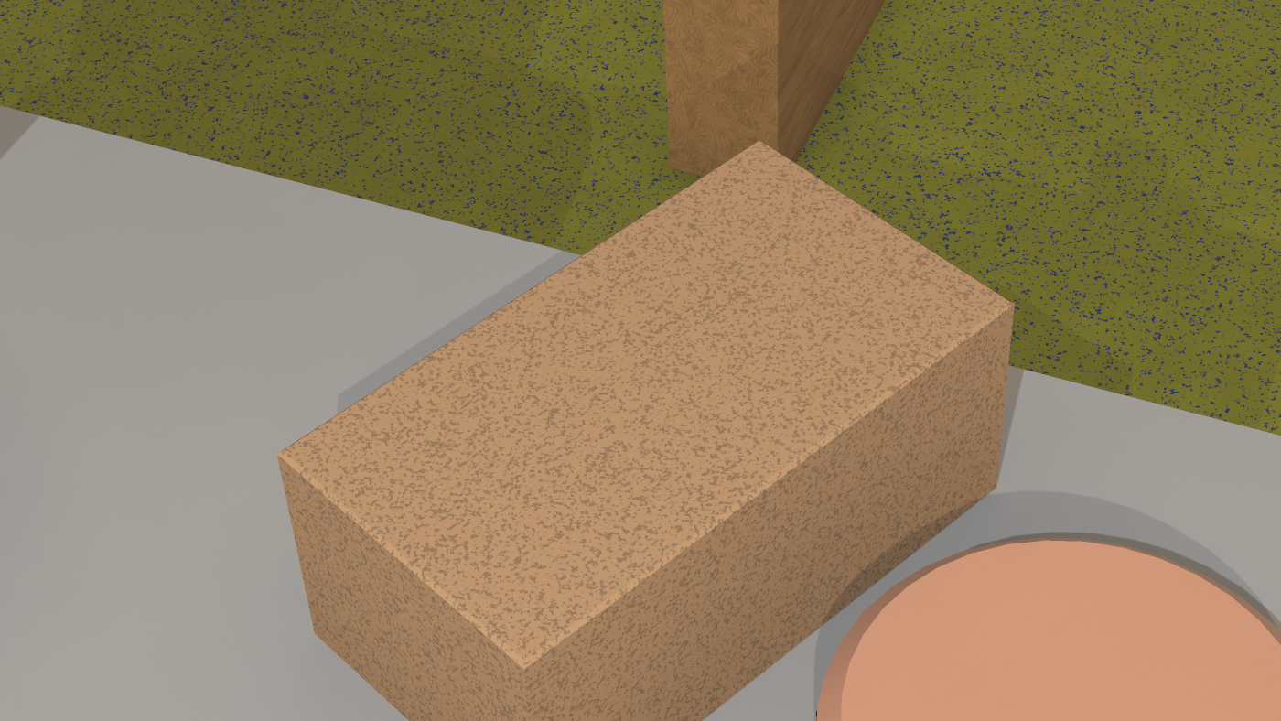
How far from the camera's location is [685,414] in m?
0.428

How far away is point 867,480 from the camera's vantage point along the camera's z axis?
44.1cm

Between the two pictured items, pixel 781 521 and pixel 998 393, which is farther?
pixel 998 393

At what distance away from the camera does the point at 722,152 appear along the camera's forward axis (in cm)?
182.3

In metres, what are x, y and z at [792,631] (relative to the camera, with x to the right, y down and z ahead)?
(0.028, 0.050, 0.451)

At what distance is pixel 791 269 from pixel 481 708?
3.98 inches

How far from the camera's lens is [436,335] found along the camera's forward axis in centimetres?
51.8

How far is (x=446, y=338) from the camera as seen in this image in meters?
0.517

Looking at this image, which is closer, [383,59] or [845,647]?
[845,647]

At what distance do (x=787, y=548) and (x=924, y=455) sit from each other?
0.036m

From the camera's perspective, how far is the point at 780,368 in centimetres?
43.5

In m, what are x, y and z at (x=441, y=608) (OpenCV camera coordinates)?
(-0.033, 0.041, 0.405)

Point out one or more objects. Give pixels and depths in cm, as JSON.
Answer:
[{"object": "box", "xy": [654, 460], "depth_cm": 42.1}]

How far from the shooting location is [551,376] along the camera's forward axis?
0.436 meters

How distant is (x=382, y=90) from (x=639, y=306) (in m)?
1.520

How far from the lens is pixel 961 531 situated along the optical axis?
1.558 ft

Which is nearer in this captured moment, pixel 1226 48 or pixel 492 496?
pixel 492 496

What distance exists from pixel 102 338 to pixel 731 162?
0.144 meters
